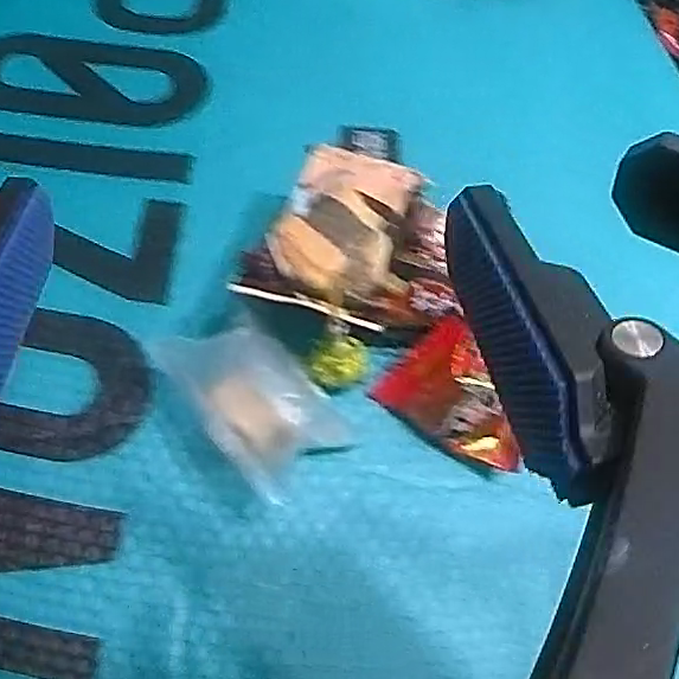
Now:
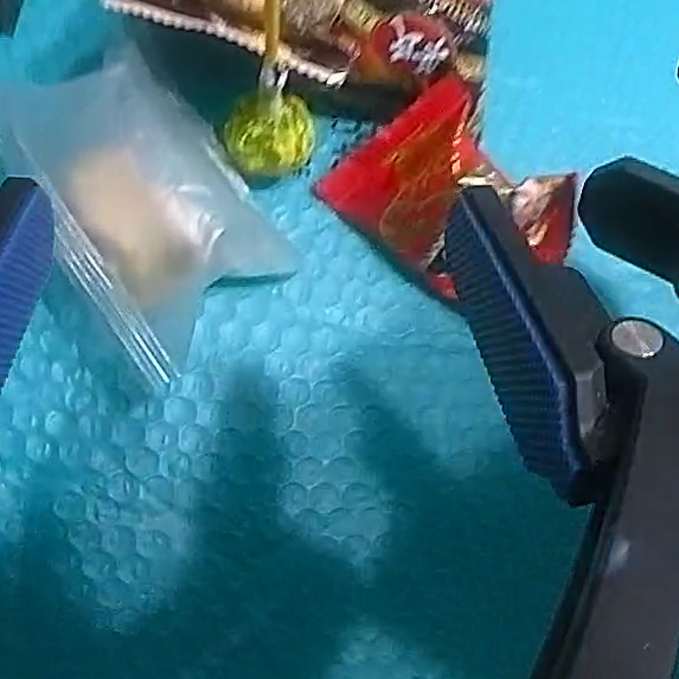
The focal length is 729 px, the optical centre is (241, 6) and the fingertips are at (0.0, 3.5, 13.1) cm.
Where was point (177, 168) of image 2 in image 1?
[280, 385]
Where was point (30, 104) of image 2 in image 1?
[184, 349]
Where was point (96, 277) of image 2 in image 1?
[232, 450]
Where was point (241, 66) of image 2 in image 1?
[317, 324]
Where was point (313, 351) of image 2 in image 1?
[372, 491]
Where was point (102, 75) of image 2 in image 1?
[231, 333]
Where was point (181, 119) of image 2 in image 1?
[281, 356]
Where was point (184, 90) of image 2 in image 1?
[282, 340]
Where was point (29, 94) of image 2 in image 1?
[183, 343]
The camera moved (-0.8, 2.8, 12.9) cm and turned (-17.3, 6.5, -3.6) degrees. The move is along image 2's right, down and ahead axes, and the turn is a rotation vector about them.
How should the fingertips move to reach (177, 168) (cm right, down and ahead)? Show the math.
Match in image 1: (280, 385)
Lens distortion: too large to triangulate
Estimated depth ≈ 18.1 cm
Right of the camera = (x - centre x) * depth / focal length = (177 - 241) * 18.1 / 729 = -1.6 cm
Down from the camera = (y - centre y) * depth / focal length = (168 - 6) * 18.1 / 729 = 4.0 cm
From the fingertips = (right, down, depth) - fingertips = (-1.6, 4.0, 18.1) - (0.0, 3.5, 13.1) = (-1.6, 0.5, 5.0) cm
Between the fingers? no
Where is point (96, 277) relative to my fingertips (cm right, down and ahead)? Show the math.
Match in image 1: (232, 450)
Lens distortion: too large to triangulate
Estimated depth ≈ 16.3 cm
Right of the camera ≈ -3.5 cm
Down from the camera ≈ 6.5 cm
From the fingertips = (right, down, depth) - fingertips = (-3.5, 6.5, 16.3) - (0.0, 3.5, 13.1) = (-3.5, 3.0, 3.2) cm
Between the fingers? no
